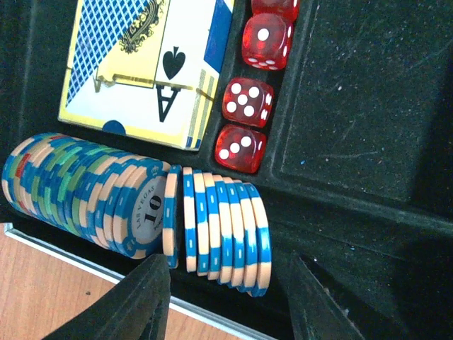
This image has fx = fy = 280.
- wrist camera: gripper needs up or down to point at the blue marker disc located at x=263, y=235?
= up
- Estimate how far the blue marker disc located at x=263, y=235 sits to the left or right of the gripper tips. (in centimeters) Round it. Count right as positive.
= +1
